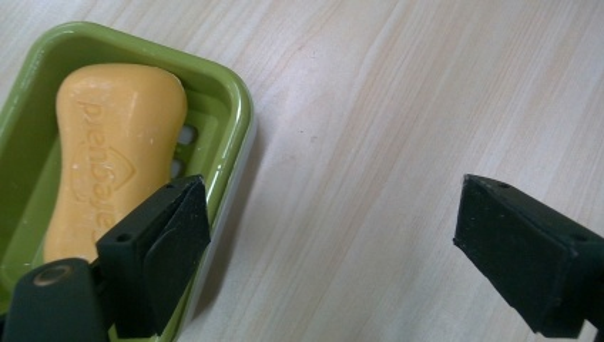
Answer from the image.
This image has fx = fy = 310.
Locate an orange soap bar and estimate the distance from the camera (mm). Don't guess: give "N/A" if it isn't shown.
(107,156), 114 millimeters
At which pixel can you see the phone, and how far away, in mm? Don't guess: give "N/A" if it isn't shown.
N/A
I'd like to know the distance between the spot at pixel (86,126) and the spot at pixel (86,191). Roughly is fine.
25 millimeters
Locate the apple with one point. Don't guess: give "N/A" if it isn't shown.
N/A
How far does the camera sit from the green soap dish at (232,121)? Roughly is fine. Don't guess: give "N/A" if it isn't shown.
126 millimeters
